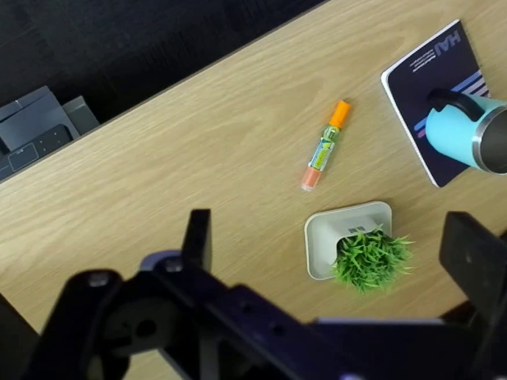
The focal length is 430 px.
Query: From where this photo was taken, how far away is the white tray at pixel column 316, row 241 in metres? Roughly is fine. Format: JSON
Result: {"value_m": 0.65}
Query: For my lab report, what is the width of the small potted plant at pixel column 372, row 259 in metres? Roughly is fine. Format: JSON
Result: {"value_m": 0.10}
